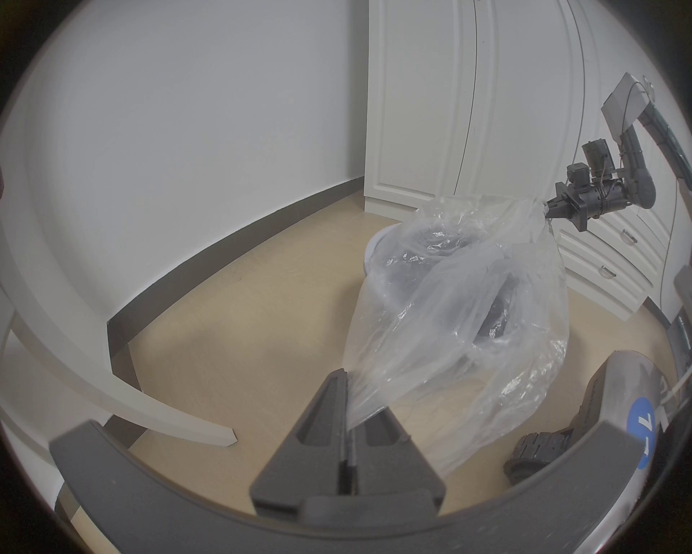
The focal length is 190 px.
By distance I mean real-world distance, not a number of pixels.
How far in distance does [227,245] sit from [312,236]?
0.319m

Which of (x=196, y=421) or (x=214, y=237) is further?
(x=214, y=237)

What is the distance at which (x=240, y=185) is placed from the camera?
52.9cm

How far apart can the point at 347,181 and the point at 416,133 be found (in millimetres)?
533

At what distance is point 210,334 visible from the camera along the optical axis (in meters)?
0.390

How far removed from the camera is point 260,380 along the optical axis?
322mm

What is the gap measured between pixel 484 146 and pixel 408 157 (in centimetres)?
29.0

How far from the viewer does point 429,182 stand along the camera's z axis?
0.657 m

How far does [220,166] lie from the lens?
1.445 feet

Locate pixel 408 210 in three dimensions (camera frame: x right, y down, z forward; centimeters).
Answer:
(28.6, -30.4, 78.5)

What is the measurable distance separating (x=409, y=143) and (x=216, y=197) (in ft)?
2.335

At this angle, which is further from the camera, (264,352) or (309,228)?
(309,228)

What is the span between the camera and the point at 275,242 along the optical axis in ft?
2.289

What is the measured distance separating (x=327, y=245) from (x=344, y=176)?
57.6cm

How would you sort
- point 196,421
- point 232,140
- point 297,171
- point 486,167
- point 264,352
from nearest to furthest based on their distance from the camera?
point 196,421
point 264,352
point 232,140
point 486,167
point 297,171

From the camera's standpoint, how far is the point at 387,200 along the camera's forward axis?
2.634 ft

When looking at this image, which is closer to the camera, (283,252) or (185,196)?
(185,196)

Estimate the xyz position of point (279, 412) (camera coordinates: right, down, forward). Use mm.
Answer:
(-118, 240, 279)

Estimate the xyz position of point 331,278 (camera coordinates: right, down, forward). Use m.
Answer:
(-0.040, 0.002, 0.547)

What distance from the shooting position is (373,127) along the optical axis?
63.2 cm

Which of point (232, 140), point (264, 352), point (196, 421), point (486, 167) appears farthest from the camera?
point (486, 167)

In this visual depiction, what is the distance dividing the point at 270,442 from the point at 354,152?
127.0 centimetres

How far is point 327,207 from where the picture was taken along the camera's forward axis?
37.69 inches
